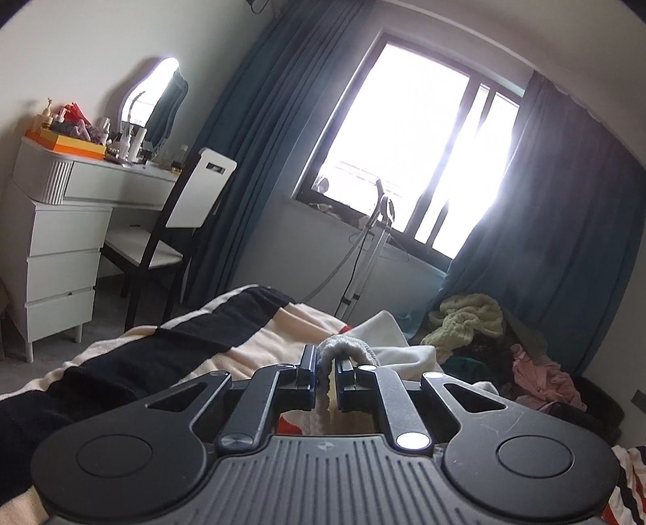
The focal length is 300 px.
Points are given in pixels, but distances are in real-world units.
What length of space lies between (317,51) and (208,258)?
1561 mm

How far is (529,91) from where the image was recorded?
4.596 ft

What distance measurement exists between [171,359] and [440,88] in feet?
7.370

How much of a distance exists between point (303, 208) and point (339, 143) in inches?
20.65

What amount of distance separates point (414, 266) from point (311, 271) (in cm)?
62.6

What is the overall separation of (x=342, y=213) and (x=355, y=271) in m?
0.394

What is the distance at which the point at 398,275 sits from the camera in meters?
1.778

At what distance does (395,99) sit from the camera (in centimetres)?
176.9

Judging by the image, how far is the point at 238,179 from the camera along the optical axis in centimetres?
173.8

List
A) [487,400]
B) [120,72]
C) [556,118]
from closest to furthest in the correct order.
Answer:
1. [487,400]
2. [120,72]
3. [556,118]

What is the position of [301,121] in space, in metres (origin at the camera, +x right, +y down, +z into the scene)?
(-0.155, -0.987, 1.684)

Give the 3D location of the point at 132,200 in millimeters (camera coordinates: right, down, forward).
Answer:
(-798, -330, 1021)

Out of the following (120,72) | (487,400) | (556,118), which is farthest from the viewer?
(556,118)

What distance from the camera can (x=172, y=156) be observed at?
1.465 metres

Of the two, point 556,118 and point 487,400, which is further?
point 556,118

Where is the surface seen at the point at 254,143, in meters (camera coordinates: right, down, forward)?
(-0.451, -0.859, 1.708)

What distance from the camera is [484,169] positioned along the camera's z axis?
5.583 ft

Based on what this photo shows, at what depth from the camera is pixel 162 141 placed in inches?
55.12

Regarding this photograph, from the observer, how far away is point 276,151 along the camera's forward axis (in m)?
1.724

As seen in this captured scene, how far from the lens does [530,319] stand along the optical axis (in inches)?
63.27

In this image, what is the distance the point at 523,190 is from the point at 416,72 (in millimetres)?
1114

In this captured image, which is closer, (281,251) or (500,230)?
(500,230)

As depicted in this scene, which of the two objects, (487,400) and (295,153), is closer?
(487,400)
